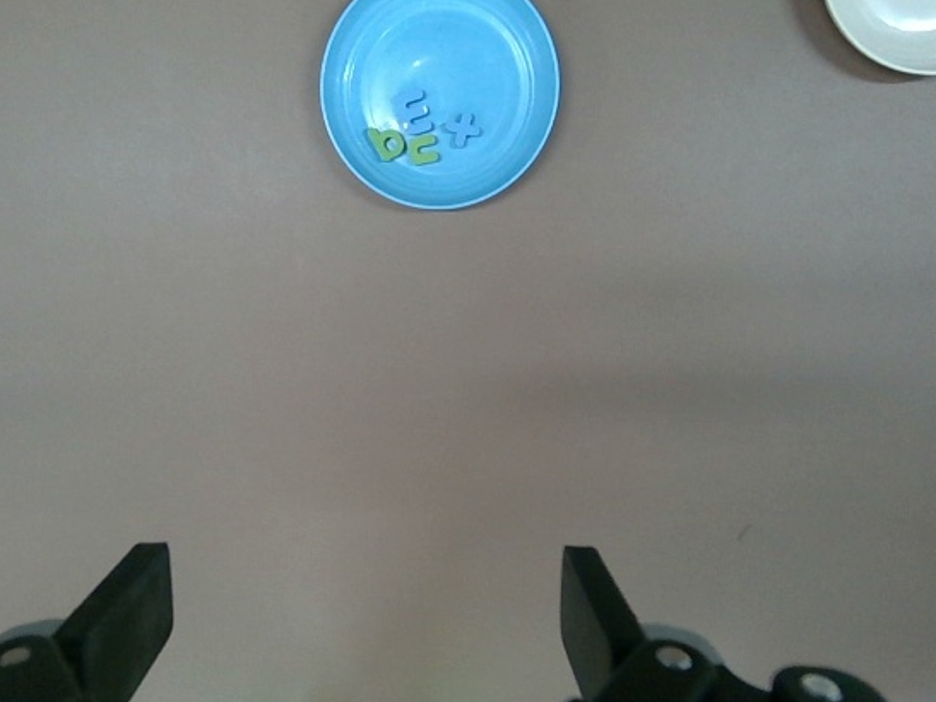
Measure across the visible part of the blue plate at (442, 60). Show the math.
Actual size: about 19.9 cm
Edges: (320, 84), (558, 84)
Apparent size = 558 - 320 = 238 px
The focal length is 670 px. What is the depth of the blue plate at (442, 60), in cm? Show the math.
Depth = focal length * actual size / apparent size = 670 * 19.9 / 238 = 56.0 cm
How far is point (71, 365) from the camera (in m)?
0.64
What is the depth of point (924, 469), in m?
0.62
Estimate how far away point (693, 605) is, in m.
0.66
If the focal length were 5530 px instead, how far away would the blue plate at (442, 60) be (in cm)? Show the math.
Depth = focal length * actual size / apparent size = 5530 * 19.9 / 238 = 462.4 cm
